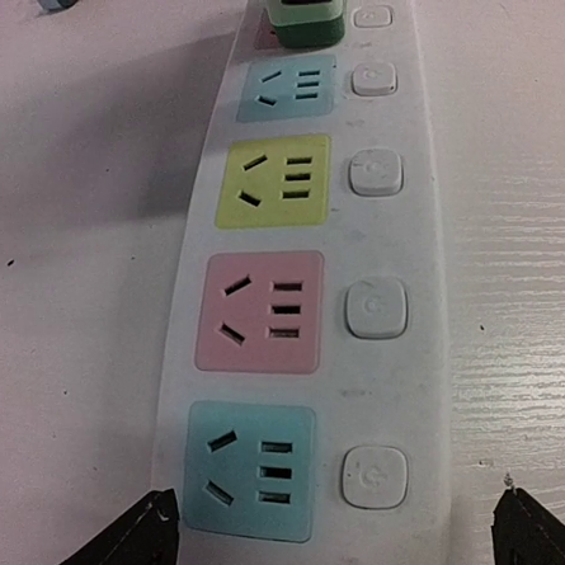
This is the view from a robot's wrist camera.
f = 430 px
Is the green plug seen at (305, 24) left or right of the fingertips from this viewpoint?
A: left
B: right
A
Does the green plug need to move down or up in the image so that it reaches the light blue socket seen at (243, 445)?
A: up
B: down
B
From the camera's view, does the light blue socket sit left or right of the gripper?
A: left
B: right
A
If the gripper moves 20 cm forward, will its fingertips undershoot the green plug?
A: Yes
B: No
B
